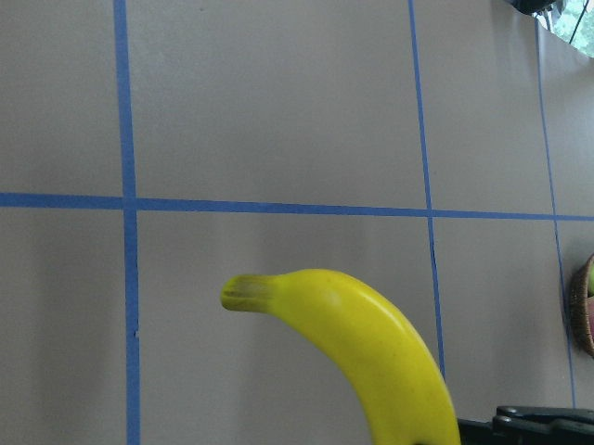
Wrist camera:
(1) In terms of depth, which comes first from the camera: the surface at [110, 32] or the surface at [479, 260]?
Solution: the surface at [110, 32]
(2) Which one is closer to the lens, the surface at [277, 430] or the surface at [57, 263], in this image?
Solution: the surface at [57, 263]
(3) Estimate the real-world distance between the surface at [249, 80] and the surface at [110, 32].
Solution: 129 millimetres
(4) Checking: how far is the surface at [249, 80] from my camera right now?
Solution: 424 millimetres
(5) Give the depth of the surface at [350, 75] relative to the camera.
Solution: 515 millimetres
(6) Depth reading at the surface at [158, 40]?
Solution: 371 millimetres
